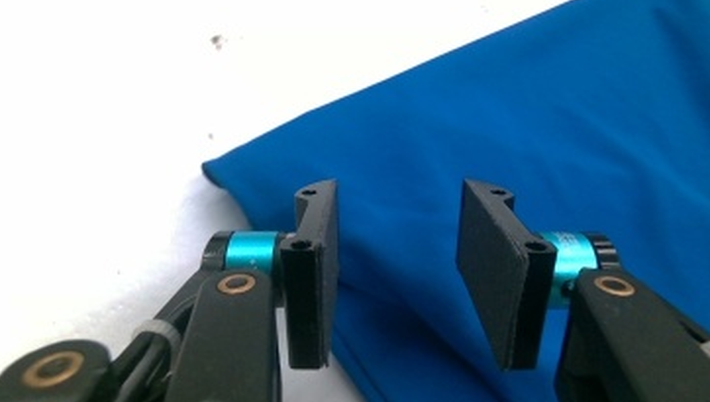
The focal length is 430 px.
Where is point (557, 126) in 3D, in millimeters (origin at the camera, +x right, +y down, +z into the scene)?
(87, -32, 181)

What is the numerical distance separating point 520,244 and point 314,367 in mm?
46

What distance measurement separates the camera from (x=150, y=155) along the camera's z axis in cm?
13.5

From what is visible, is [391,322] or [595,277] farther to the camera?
[391,322]

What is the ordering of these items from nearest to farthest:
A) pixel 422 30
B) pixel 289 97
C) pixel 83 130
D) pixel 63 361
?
pixel 63 361 → pixel 83 130 → pixel 289 97 → pixel 422 30

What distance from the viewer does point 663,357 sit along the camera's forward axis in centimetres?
5.5

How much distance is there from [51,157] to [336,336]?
0.099 metres

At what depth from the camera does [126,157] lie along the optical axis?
13.3 centimetres

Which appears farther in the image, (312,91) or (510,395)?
(312,91)

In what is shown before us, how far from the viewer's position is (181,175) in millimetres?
134

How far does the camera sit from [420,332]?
119 mm

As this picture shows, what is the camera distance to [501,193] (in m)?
0.102

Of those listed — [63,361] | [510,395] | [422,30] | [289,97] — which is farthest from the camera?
[422,30]

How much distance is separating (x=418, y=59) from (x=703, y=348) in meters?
0.149

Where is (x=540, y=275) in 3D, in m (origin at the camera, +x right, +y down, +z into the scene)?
(0.033, 0.013, 0.075)

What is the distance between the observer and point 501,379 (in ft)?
0.368

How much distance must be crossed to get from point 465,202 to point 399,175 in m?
0.043

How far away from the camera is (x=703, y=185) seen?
18.8 cm

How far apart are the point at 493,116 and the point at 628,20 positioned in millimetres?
128

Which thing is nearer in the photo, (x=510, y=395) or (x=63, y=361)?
(x=63, y=361)

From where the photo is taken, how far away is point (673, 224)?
0.169 meters

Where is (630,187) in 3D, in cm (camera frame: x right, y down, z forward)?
(11.4, -0.6, 17.3)

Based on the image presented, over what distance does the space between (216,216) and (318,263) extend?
6.4cm
